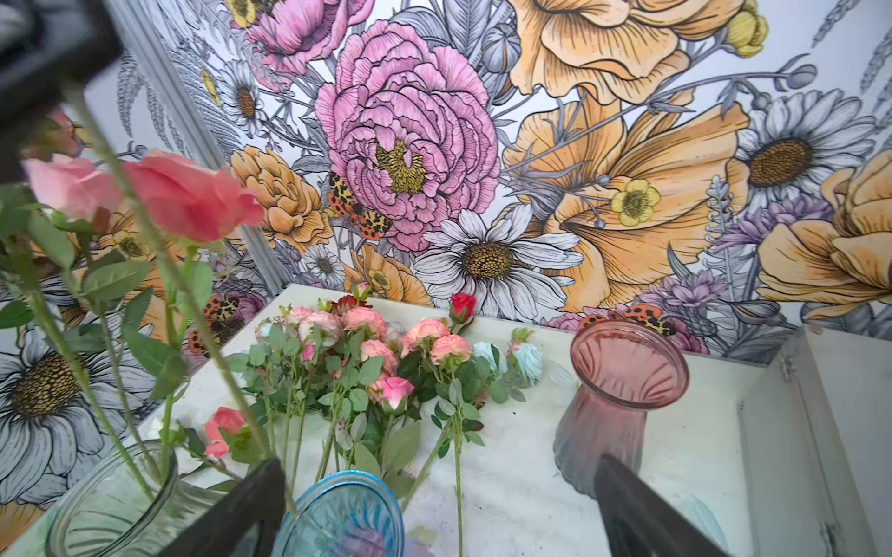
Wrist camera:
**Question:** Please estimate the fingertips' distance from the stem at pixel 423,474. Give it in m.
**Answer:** 0.410 metres.

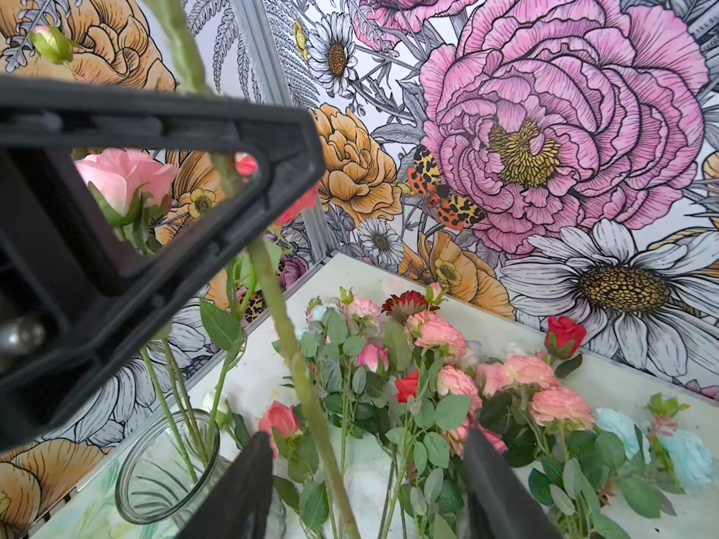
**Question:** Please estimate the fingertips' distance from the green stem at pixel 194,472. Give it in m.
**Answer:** 0.351 metres.

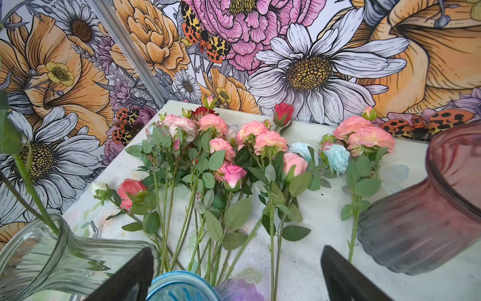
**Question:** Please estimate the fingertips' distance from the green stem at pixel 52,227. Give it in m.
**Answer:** 0.262 metres.

